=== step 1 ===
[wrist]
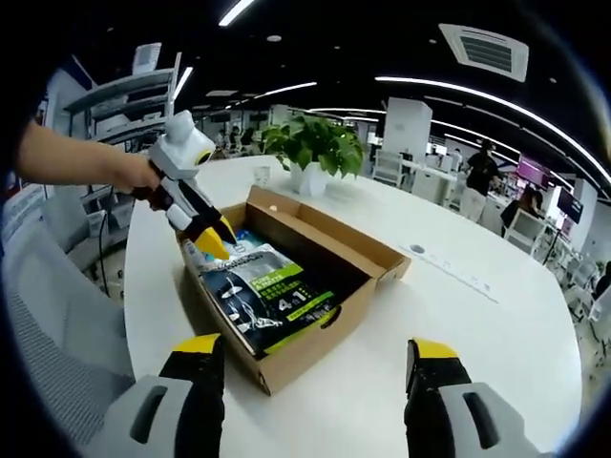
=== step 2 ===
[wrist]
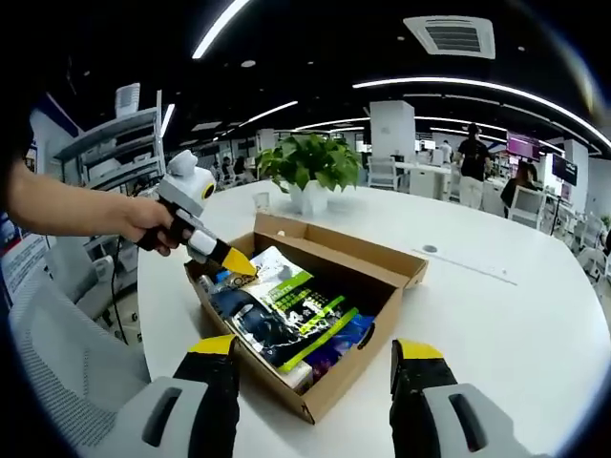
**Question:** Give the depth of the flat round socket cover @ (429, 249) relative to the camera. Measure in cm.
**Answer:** 44 cm from the camera.

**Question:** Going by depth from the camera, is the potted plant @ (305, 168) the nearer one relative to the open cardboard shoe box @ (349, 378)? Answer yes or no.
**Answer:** no

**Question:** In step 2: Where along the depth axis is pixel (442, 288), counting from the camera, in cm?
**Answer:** 31 cm from the camera.

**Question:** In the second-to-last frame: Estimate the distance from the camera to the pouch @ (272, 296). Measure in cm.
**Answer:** The camera is 21 cm from the pouch @ (272, 296).

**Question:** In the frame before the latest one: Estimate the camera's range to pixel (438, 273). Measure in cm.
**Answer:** Maybe 38 cm.

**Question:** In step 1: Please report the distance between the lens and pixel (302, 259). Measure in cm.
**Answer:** That's 29 cm.

